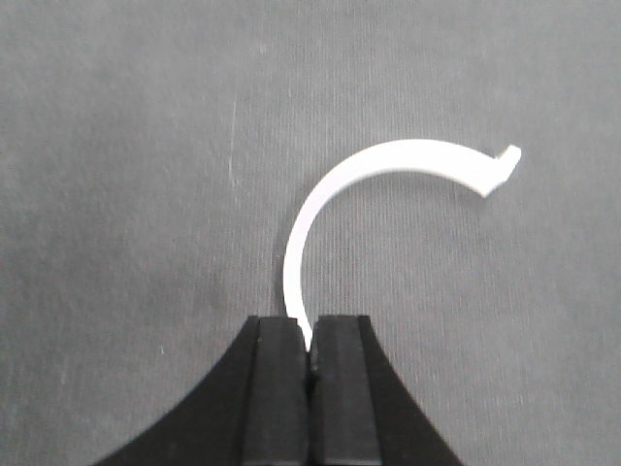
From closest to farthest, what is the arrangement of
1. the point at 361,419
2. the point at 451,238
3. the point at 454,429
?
1. the point at 361,419
2. the point at 454,429
3. the point at 451,238

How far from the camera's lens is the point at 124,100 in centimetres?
29.1

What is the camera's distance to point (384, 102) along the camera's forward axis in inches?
12.56

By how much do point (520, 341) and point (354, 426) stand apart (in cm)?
24.9

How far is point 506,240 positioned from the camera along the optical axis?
304mm

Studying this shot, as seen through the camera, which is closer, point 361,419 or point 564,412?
point 361,419

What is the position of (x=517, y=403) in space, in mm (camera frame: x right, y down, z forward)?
(124, 109, 275)

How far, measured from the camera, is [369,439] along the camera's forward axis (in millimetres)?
71

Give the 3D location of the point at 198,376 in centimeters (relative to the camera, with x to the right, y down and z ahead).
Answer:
(-5.3, 8.6, 25.3)

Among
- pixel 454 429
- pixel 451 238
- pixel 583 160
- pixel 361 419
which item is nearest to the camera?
pixel 361 419

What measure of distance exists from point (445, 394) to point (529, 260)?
10.0 centimetres

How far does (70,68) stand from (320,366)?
274mm

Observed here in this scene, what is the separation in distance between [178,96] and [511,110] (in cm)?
22.4

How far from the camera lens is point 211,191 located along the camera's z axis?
28.2cm

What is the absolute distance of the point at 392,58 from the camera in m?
0.330

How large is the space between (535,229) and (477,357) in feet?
0.303

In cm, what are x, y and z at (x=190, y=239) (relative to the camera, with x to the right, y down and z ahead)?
(-6.2, 1.6, 27.2)

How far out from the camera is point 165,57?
0.994 ft

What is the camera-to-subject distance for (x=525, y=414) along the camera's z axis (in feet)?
0.900

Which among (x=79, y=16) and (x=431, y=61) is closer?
(x=79, y=16)

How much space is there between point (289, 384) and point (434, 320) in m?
0.214

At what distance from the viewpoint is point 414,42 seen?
0.337 m

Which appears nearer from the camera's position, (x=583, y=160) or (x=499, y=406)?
(x=499, y=406)
